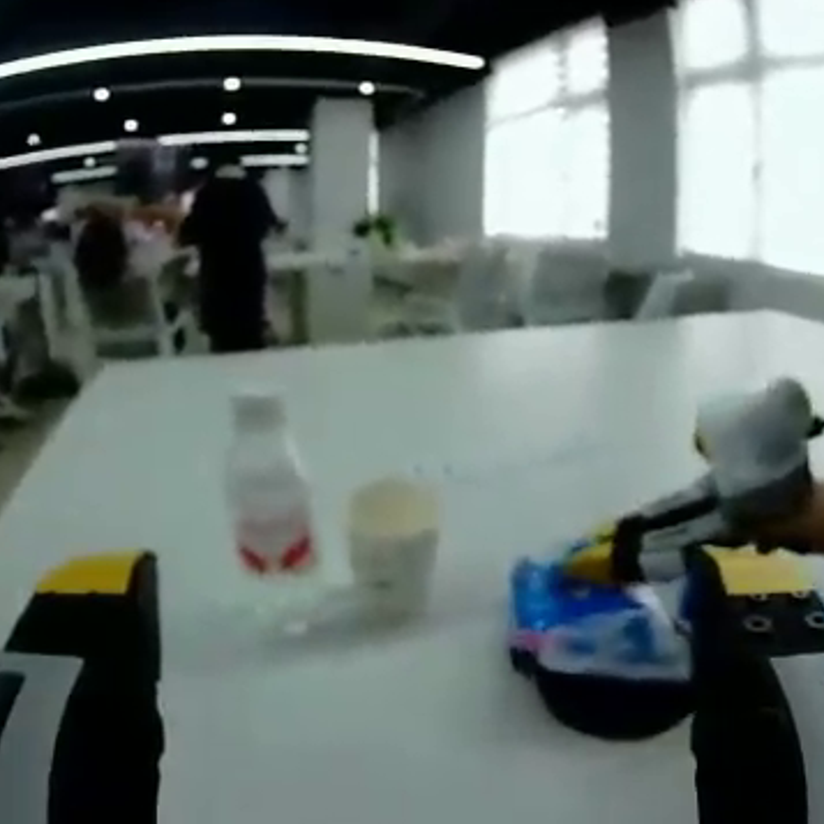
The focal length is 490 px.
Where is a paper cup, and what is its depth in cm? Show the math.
Position in the image: (393, 511)
Endpoints: (349, 548), (435, 548)
Span in pixels = 435 - 349 = 86 px
True span ≈ 5.5 cm
Depth = focal length * true span / span in pixels = 490 * 5.5 / 86 = 31.3 cm
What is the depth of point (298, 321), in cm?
328.9
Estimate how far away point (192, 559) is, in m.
0.355
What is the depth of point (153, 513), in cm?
41.3
